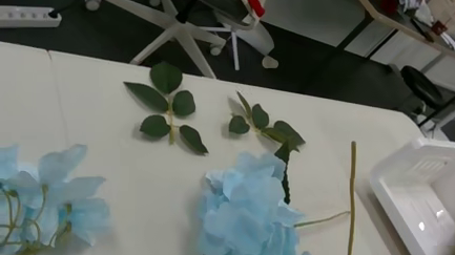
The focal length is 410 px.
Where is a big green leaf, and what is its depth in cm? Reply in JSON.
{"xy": [147, 96], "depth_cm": 49.8}
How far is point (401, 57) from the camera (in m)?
3.967
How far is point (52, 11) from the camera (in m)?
1.568
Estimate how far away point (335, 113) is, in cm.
80.6
